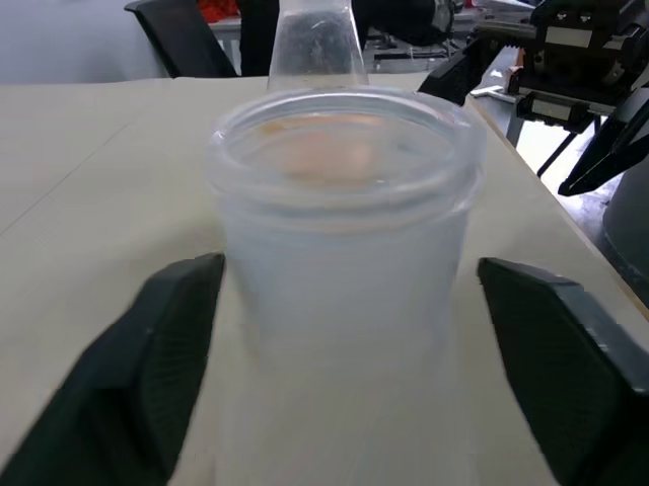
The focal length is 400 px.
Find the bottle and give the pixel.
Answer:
(345, 304)

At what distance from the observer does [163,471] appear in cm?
6.7

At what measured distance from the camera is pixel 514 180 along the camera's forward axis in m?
0.300

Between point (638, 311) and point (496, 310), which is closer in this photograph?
point (496, 310)

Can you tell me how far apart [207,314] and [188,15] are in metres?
1.049

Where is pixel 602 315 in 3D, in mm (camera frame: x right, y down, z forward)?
(47, 12, 66)

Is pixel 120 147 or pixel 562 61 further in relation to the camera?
pixel 120 147

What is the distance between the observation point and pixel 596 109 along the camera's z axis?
21.0 centimetres

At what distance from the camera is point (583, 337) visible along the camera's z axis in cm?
6.3

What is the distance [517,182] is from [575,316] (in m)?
0.260

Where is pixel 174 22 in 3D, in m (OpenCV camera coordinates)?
(-0.330, -0.495, 0.876)

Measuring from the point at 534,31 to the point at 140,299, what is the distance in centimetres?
23.4

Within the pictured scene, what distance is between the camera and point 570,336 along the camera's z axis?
0.215 ft

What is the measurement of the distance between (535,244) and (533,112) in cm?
7.8

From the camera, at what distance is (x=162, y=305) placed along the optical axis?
0.220 ft

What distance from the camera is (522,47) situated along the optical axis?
0.712ft

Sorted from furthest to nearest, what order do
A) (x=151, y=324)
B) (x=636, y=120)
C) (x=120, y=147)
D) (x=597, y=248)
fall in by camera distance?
(x=120, y=147) > (x=597, y=248) > (x=636, y=120) > (x=151, y=324)

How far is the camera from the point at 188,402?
2.93 inches
